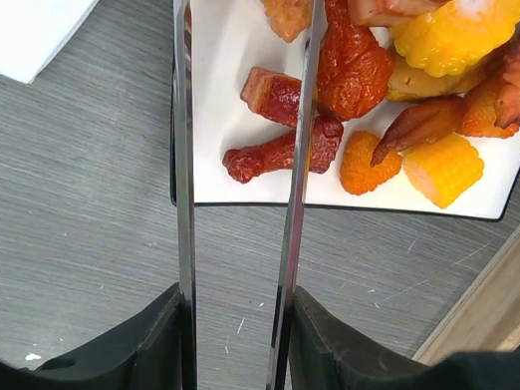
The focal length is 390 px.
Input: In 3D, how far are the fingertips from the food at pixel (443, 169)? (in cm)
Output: 13.6 cm
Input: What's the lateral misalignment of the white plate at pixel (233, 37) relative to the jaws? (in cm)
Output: 0.2 cm left
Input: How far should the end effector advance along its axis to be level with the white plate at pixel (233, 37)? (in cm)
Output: 10.8 cm
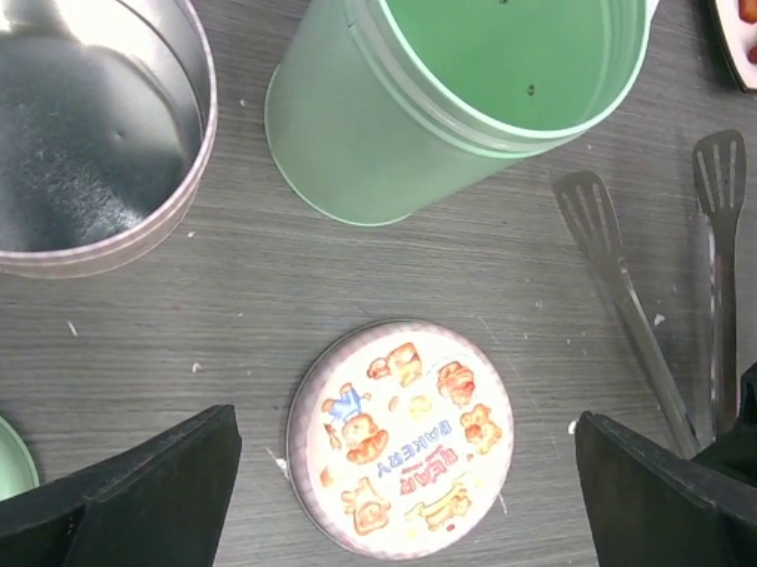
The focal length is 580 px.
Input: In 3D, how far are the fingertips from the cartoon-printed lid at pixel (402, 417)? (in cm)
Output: 17.0 cm
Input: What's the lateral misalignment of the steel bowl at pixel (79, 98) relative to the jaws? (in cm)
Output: 15.2 cm left
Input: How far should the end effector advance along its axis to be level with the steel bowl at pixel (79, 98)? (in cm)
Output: 17.4 cm
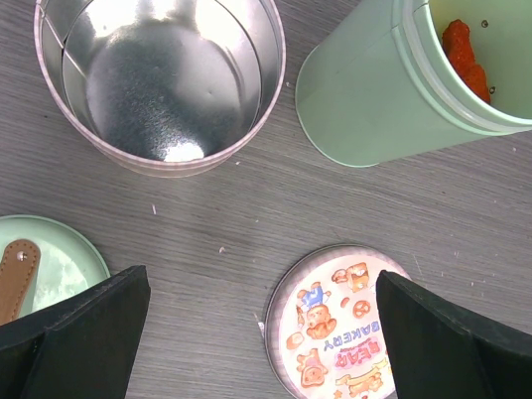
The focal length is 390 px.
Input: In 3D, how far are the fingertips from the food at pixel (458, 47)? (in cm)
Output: 20.4 cm
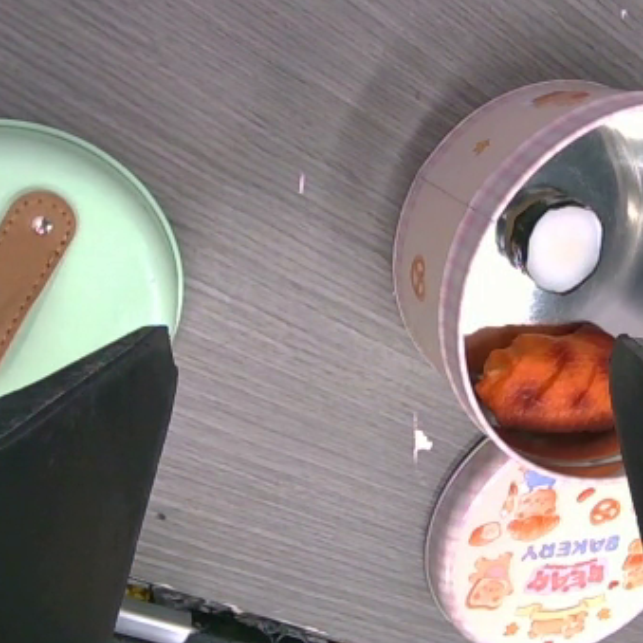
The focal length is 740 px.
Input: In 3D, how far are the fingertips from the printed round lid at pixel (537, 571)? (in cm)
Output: 23.1 cm
